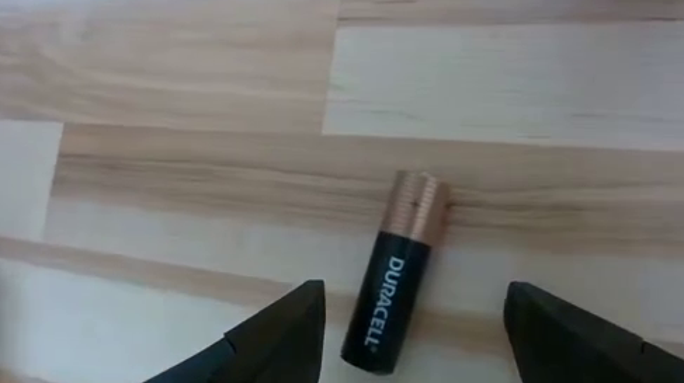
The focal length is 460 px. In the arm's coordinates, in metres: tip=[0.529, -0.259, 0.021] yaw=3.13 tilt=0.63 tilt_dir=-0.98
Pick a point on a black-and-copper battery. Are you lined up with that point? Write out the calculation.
Black-and-copper battery: pixel (392, 271)
Spot straight below the gripper: (417, 299)
Offset right in the image ≈ -0.003 m
Offset up in the image ≈ 0.006 m
Image right, in the arm's axes = (cos(yaw), sin(yaw)) = (cos(3.13), sin(3.13)) = (-1.000, 0.012)
Image up, in the arm's axes = (-sin(yaw), cos(yaw)) = (-0.012, -1.000)
Move = offset right * image right + offset up * image up = -0.003 * (-1.000, 0.012) + 0.006 * (-0.012, -1.000) = (0.003, -0.006) m
Target = tip + move = (0.529, -0.259) + (0.003, -0.006) = (0.532, -0.265) m
Distance to move = sqrt(0.003^2 + (-0.006)^2) = 0.007 m
Lined up (within 0.02 m)? 0.007 < 0.02, so yes
